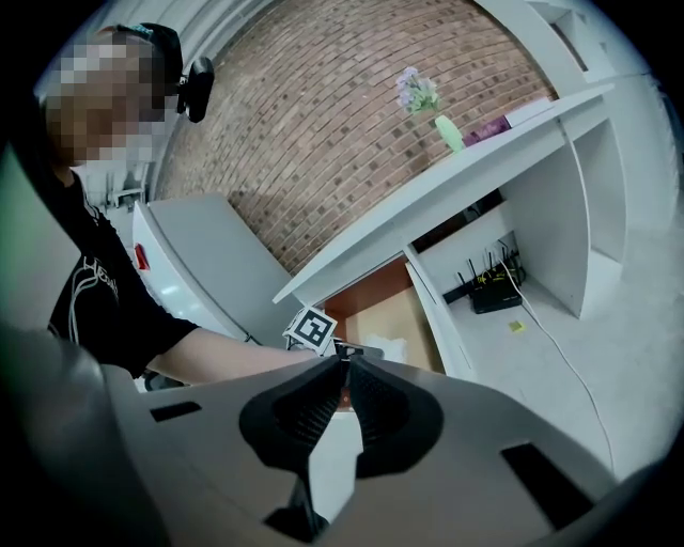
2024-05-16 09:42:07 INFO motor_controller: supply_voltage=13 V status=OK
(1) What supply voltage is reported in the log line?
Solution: The reported supply voltage is 13 V.
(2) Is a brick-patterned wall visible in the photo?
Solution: Yes, it is.
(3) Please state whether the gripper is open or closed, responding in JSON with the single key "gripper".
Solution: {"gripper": "closed"}
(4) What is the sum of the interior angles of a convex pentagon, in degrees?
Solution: 540 degrees.
(5) Depth to the surface at (216, 246), please. Tell me briefly.
Solution: Its depth is about 73.3 cm.
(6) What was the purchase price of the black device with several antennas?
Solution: The purchase price of that device cannot be determined from the photo.
